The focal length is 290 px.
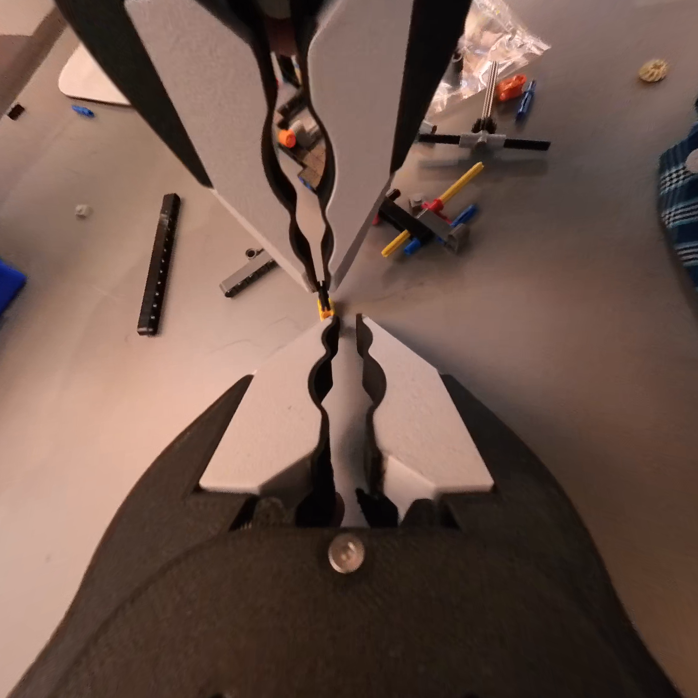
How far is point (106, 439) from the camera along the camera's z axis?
0.171 m

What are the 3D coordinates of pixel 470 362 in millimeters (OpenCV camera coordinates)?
(60, 7, 144)

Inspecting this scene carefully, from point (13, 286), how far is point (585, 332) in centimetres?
35.9

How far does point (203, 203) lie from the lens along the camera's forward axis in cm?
20.4

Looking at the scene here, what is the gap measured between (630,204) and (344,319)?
6.18 inches

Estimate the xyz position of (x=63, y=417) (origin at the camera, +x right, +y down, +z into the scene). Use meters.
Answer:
(-0.176, 0.042, 0.180)

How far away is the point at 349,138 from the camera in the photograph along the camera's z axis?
0.087 metres

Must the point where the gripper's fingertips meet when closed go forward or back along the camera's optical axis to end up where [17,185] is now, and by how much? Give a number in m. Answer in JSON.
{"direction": "forward", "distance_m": 0.098}

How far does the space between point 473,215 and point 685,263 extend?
0.296 ft

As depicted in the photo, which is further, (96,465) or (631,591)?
(96,465)

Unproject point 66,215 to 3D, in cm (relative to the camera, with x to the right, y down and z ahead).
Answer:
(-22.0, -10.4, 22.8)

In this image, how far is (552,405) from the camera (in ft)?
0.433

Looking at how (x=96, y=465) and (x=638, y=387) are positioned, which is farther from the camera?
(x=96, y=465)

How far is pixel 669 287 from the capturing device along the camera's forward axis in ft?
0.443

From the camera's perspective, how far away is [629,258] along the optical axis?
0.142 metres

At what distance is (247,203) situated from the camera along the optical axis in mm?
100

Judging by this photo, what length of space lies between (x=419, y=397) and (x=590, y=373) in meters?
0.100

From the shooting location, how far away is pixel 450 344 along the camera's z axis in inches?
5.81

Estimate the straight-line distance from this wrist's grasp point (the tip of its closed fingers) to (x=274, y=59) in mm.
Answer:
230

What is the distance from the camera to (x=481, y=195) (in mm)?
166

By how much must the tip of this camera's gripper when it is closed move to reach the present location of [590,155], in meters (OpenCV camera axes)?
(0.131, -0.090, 0.008)

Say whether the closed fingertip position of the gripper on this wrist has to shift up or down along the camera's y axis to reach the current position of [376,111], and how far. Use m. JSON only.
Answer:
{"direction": "up", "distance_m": 0.051}

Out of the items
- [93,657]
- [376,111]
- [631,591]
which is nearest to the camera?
[93,657]

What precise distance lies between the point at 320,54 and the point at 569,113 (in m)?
0.176

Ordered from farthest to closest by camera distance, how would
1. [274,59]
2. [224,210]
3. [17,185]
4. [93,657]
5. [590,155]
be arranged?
[17,185] → [274,59] → [224,210] → [590,155] → [93,657]

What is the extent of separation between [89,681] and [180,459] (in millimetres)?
36

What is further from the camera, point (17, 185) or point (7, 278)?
point (17, 185)
